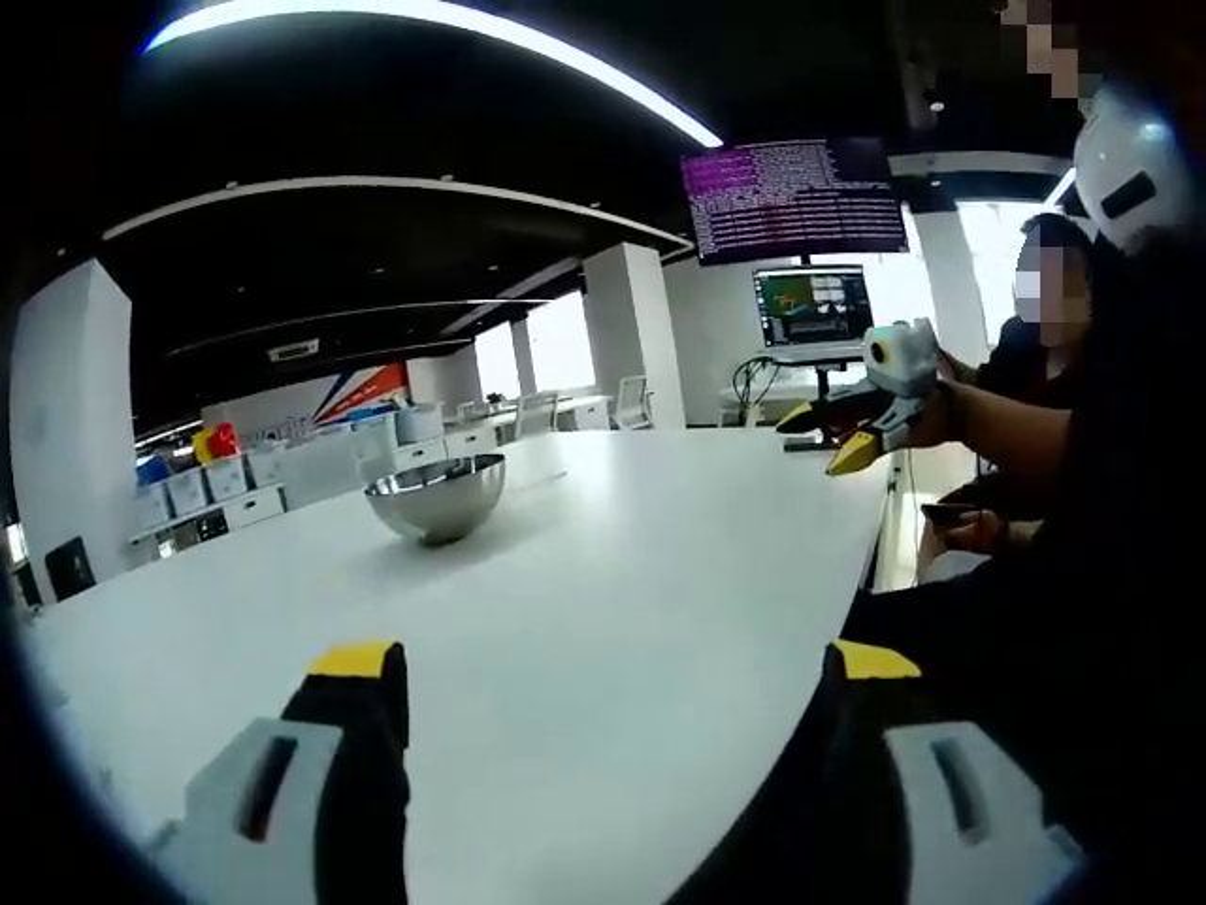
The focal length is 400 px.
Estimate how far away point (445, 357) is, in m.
6.326
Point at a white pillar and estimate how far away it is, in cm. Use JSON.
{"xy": [626, 306], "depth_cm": 442.2}
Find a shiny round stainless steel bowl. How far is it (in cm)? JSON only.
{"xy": [434, 504], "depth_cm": 41.5}
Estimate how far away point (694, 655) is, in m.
0.222
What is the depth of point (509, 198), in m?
2.836
